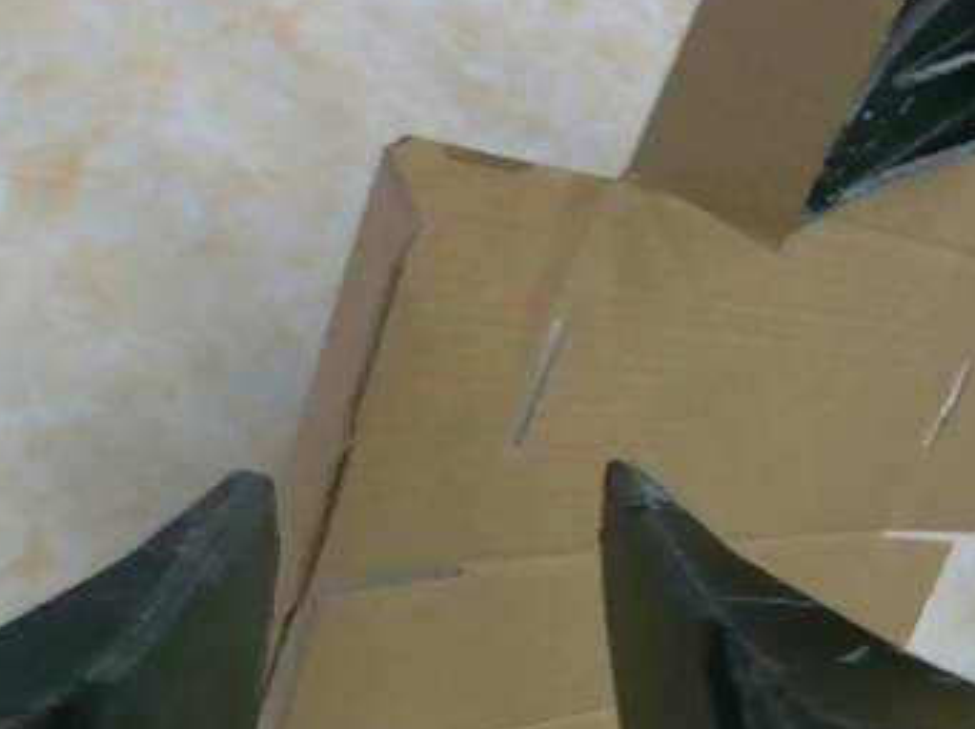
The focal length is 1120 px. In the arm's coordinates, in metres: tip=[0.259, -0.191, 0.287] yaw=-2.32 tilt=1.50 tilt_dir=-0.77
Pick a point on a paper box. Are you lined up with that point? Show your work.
Paper box: pixel (859, 378)
Where the gripper would land, going straight down: (295, 714)
Gap right in the picture ≈ 0.131 m
Gap up in the picture ≈ 0.088 m
Picture right, in the arm's axes = (cos(yaw), sin(yaw)) = (cos(-2.32), sin(-2.32)) = (-0.681, -0.732)
Picture up, in the arm's axes = (-sin(yaw), cos(yaw)) = (0.732, -0.681)
Move = gap right × picture right + gap up × picture up = 0.131 × (-0.681, -0.732) + 0.088 × (0.732, -0.681) = (-0.025, -0.156) m
New position = tip + move = (0.259, -0.191) + (-0.025, -0.156) = (0.234, -0.347) m
Distance to move = √((-0.025)² + (-0.156)²) = 0.158 m
Lined up (within 0.02 m)? 0.158 ≥ 0.02, so no
